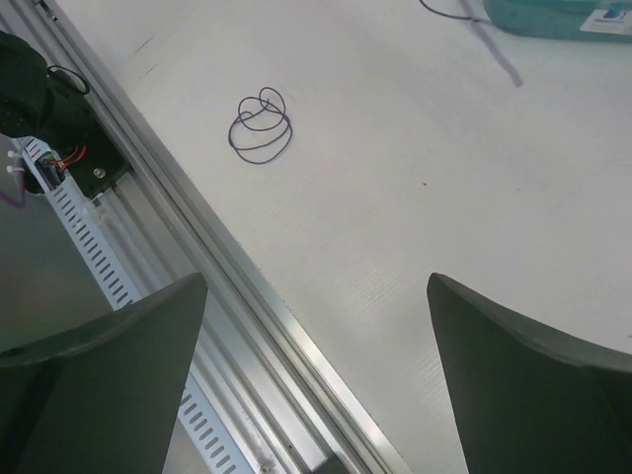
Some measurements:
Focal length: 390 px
Q: What's the sideways correction so the jaws line up with the teal bin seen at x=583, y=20, in meters?
A: right: 0.253 metres
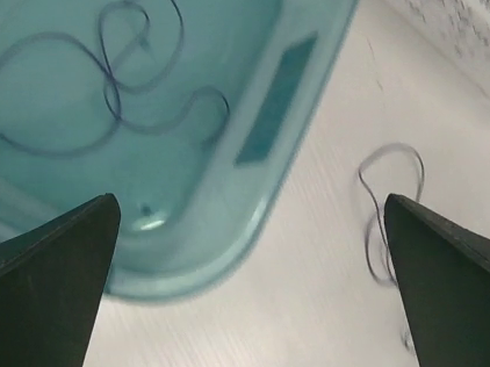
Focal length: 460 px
Q: What's the sideways correction so the jaws line up with the teal bin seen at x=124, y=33, in meters?
A: left: 0.105 metres
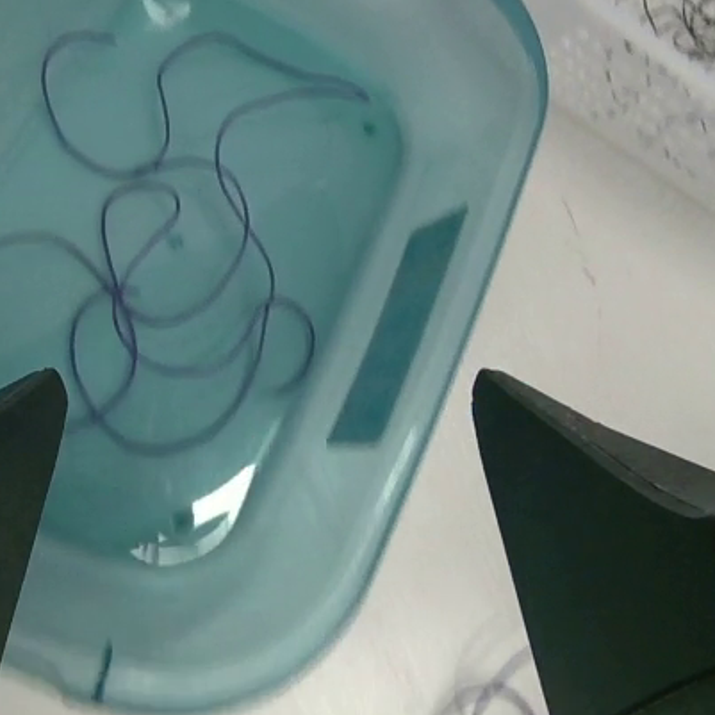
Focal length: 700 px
Q: What's the sideways correction so the jaws line up with the white basket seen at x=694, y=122, in meters?
A: right: 0.223 metres
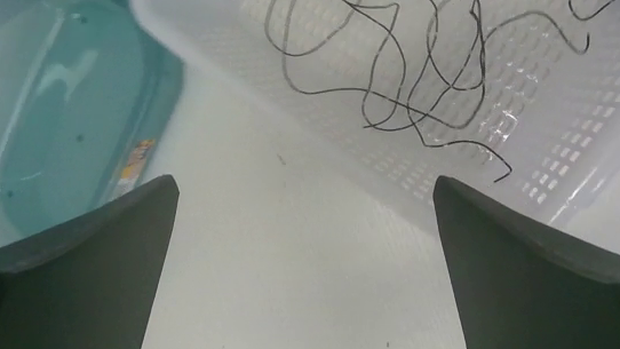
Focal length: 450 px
Q: What's the sideways correction so the jaws line up with the white basket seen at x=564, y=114, in meters?
A: right: 0.181 metres
